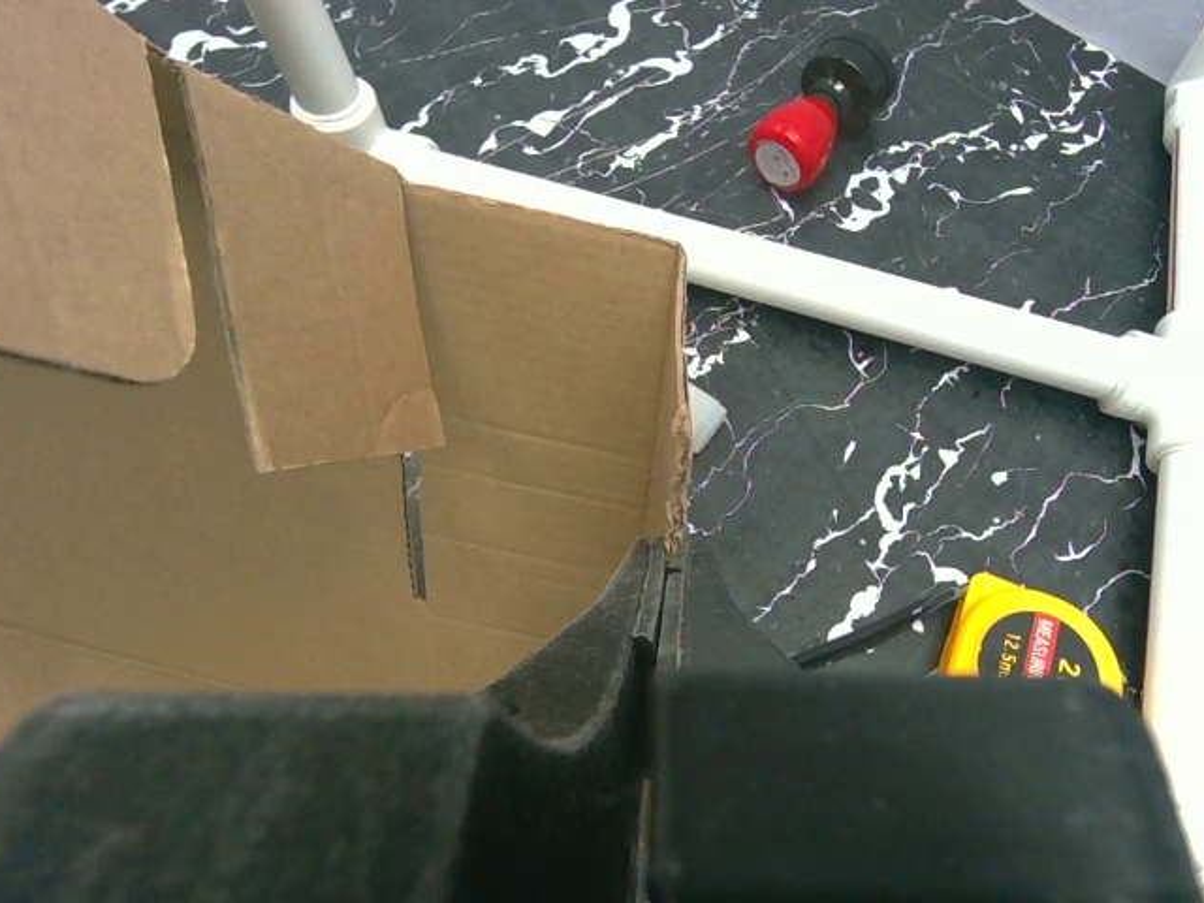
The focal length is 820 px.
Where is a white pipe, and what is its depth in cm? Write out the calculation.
Pixel: (1061, 356)
Edge pixels: (738, 296), (755, 237)
Apparent size = √((755 - 738)² + (296 - 237)²) = 61 px
Actual size ≈ 2.5 cm
Depth = focal length · actual size / apparent size = 820 · 2.5 / 61 = 33.6 cm
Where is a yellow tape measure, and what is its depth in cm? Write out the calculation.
Pixel: (1024, 634)
Edge pixels: (954, 622), (1109, 641)
Apparent size = √((1109 - 954)² + (641 - 622)²) = 156 px
Actual size ≈ 5.1 cm
Depth = focal length · actual size / apparent size = 820 · 5.1 / 156 = 26.8 cm
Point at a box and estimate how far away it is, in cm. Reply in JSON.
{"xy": [192, 546], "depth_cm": 18.8}
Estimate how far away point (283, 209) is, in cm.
12.6
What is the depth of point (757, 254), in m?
0.331
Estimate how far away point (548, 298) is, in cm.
16.8
